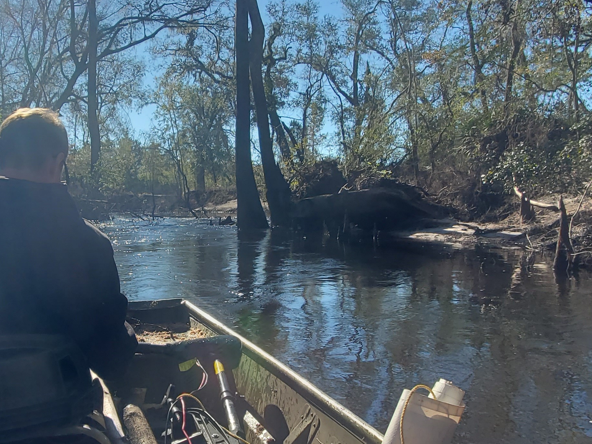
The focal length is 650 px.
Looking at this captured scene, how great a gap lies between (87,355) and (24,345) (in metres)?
0.35

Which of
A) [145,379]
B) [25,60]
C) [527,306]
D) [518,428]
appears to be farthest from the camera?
[25,60]

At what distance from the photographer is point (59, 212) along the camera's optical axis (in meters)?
2.06

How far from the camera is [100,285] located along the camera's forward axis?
7.08 ft

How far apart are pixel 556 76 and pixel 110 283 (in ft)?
52.2

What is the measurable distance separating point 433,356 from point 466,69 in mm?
16608

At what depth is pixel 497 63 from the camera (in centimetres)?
1788

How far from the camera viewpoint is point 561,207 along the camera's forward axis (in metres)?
12.2

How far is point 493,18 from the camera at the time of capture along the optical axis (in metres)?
14.8

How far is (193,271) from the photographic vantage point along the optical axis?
43.4ft

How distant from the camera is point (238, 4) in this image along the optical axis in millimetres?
22800

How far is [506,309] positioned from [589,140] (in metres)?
5.24

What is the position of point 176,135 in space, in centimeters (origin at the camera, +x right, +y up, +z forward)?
(-949, 672, 4989)

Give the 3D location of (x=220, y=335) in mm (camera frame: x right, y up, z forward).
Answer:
(-575, -831, 4773)

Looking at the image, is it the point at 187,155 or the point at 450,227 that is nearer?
the point at 450,227

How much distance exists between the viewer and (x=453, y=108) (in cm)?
2028

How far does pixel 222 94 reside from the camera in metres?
34.4

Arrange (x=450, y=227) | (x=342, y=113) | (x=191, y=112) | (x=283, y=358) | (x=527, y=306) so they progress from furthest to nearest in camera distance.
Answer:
(x=191, y=112)
(x=342, y=113)
(x=450, y=227)
(x=527, y=306)
(x=283, y=358)

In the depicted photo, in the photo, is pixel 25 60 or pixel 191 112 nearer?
pixel 25 60

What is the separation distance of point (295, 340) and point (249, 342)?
315 cm

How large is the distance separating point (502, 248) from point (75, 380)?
1561cm

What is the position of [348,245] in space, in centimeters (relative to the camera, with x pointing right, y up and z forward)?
(139, -70, 2002)

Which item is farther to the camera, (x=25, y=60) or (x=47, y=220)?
(x=25, y=60)
